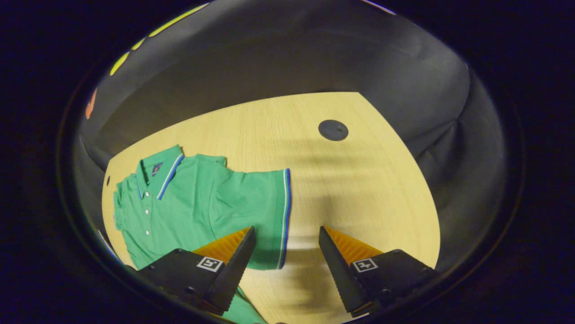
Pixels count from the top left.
[INFO] Euclidean the pale wooden table seen at (x=359, y=180)–the point at (x=197, y=98): 37.5 cm.
[INFO] the pale wooden table seen at (x=359, y=180) distance from viewpoint: 18.6 cm.
[INFO] the point at (x=279, y=208) depth: 17.0 cm.
[INFO] range to the point at (x=409, y=181): 17.2 cm.
[INFO] camera distance difference the point at (x=197, y=98) vs the point at (x=247, y=216): 8.1 cm.
